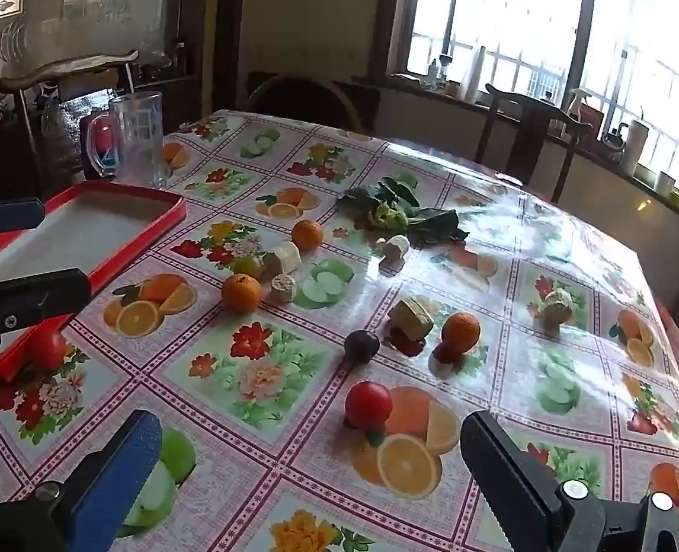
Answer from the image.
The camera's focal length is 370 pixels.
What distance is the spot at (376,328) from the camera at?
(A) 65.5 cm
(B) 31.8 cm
B
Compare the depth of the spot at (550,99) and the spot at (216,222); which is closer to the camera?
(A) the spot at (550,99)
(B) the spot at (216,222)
B
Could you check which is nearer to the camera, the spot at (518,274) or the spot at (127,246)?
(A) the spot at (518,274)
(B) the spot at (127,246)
B
